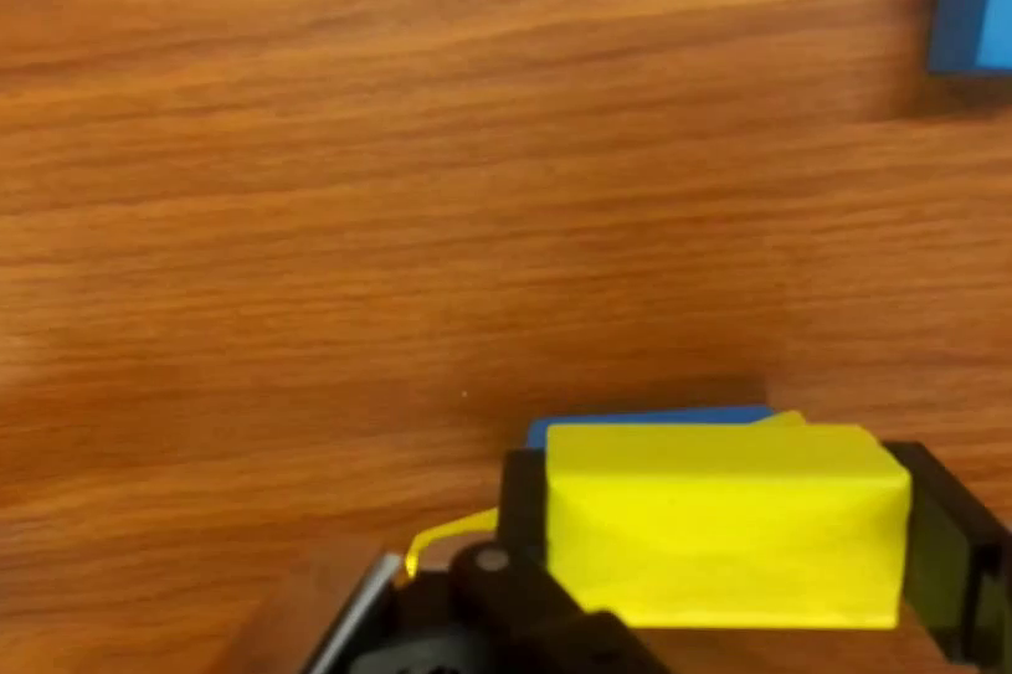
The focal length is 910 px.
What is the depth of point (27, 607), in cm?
26.6
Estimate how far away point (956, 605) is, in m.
0.135
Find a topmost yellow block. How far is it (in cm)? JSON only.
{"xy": [725, 534], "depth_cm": 15.3}
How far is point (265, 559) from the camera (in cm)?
25.5
